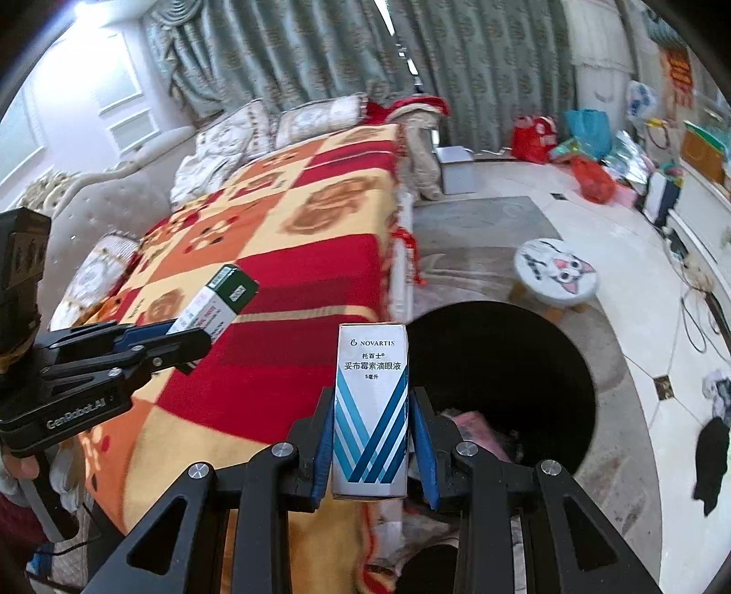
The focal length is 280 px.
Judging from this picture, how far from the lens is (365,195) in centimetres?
43.8

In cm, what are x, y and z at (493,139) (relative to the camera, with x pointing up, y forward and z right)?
(137.4, 159.9, 93.1)

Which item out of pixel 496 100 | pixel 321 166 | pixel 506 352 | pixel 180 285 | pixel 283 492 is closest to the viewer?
pixel 283 492

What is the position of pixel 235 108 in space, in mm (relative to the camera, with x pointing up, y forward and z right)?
(1643, 1490, -1001)

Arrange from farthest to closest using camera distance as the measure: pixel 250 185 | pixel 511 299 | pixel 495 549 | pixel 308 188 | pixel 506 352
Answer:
pixel 511 299 → pixel 250 185 → pixel 308 188 → pixel 506 352 → pixel 495 549

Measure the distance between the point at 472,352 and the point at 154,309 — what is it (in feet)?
1.730

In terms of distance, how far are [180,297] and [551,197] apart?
1.632m

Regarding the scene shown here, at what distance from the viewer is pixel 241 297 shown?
6.58 inches

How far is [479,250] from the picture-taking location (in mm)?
1003

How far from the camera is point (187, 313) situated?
0.499ft

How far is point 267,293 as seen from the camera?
0.331 metres

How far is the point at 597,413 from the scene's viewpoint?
0.157 m

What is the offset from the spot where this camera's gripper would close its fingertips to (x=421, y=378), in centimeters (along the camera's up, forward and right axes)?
(-1.9, 16.1, 5.6)

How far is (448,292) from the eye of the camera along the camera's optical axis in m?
0.910

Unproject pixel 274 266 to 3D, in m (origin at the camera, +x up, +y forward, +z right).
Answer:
(0.080, 0.367, -0.127)

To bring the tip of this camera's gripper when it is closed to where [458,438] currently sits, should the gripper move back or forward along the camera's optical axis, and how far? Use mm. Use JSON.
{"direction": "back", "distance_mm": 45}

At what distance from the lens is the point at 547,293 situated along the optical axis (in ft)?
2.015

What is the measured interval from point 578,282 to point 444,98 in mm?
1716

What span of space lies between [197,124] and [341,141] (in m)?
1.931

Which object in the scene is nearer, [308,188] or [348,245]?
[348,245]

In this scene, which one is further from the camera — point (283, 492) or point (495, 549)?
point (283, 492)

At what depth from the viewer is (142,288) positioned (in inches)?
20.11

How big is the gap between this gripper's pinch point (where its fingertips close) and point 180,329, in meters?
0.122

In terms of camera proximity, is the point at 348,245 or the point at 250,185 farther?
the point at 250,185

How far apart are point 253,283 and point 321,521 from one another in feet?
0.548

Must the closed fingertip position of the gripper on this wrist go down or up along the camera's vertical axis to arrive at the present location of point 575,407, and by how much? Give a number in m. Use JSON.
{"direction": "down", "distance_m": 0.034}

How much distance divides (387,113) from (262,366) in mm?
1588
